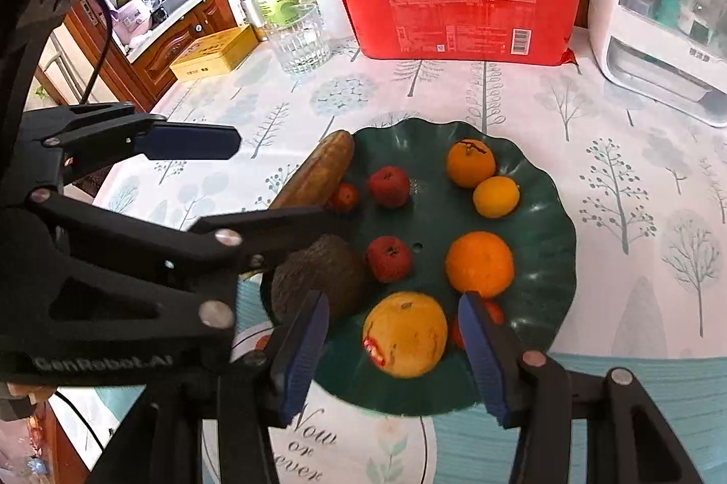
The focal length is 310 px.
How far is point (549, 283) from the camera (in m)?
0.195
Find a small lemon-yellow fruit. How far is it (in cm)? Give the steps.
Position in the image: (496, 197)
Endpoints: (491, 177), (501, 217)
Size in the image = sqrt((501 - 491)^2 + (217 - 177)^2) = 41 px
Real size: about 3.1 cm
Distance = focal length * real size / size in the image = 310 * 3.1 / 41 = 23.4 cm
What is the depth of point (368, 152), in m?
0.281
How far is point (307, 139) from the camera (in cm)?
33.2
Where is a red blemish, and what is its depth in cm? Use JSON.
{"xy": [374, 351], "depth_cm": 16.7}
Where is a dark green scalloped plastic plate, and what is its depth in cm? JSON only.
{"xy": [545, 192], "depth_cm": 22.5}
